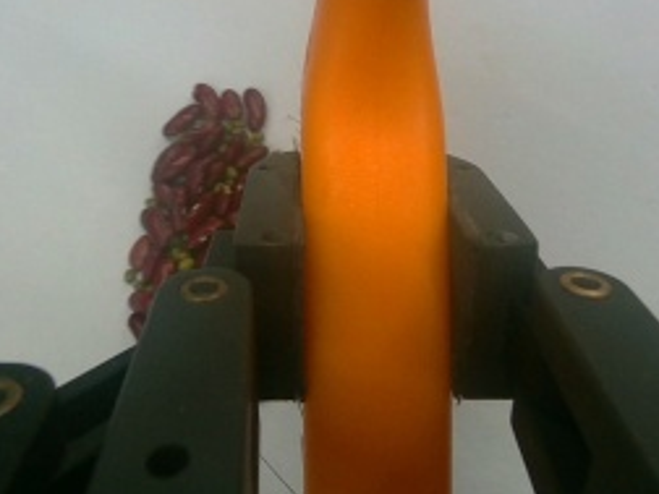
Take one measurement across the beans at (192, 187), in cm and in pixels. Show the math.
Physical size ≈ 9.2 cm
Opposite edges: (128, 321), (237, 95)
Size in pixels = √((237 - 128)² + (321 - 95)²) = 251 px
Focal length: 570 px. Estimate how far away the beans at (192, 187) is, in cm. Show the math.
Depth = focal length · physical size / size in pixels = 570 · 9.2 / 251 = 20.9 cm
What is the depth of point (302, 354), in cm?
8.0
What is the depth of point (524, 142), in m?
0.206
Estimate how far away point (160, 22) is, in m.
0.233
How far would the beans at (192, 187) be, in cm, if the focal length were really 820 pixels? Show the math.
Depth = focal length · physical size / size in pixels = 820 · 9.2 / 251 = 30.1 cm
